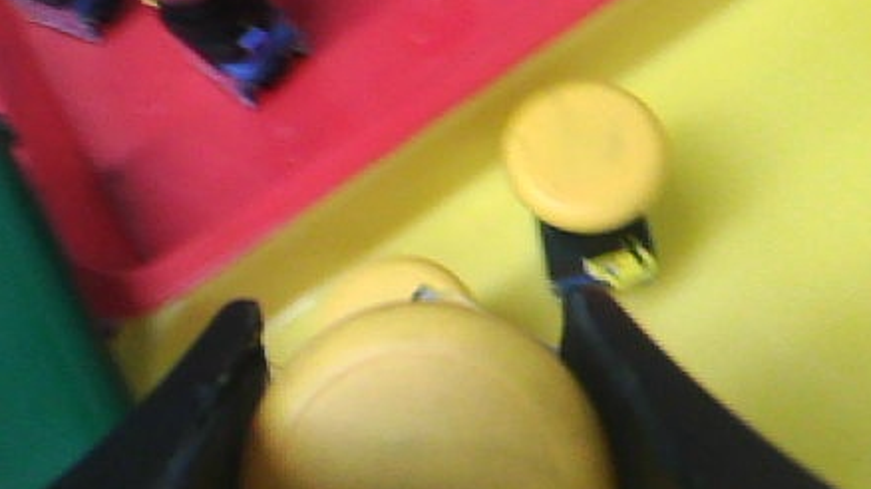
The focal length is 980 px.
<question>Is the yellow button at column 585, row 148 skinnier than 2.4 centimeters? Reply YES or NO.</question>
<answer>NO</answer>
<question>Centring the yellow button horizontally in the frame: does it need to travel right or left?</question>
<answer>left</answer>
